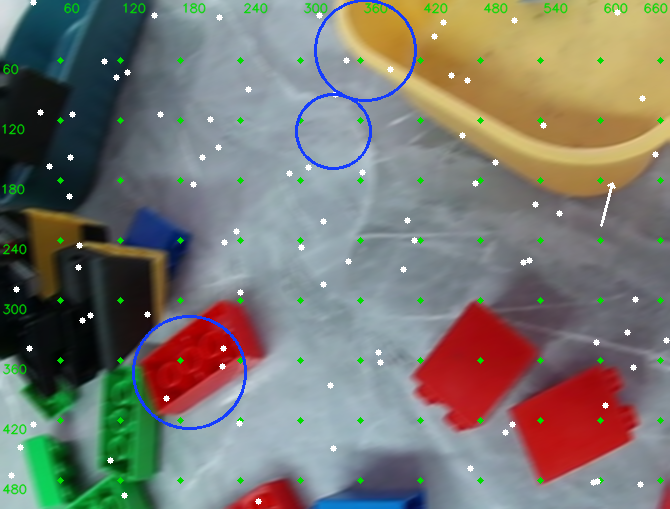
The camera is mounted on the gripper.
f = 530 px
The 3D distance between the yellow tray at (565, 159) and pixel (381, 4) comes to 5.2 inches.
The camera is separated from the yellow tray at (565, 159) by 6.3 inches.
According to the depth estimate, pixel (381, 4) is 9.3 inches from the camera.
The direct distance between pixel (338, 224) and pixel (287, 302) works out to 1.8 inches.
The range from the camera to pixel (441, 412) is 8.6 inches.
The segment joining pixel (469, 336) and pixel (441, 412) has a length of 1.8 inches.
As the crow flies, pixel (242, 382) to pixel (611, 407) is 7.0 inches.
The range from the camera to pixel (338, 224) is 10.4 inches.
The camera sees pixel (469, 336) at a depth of 7.6 inches.
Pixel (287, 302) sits 10.4 inches from the camera.
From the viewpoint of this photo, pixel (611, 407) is 6.4 inches away.
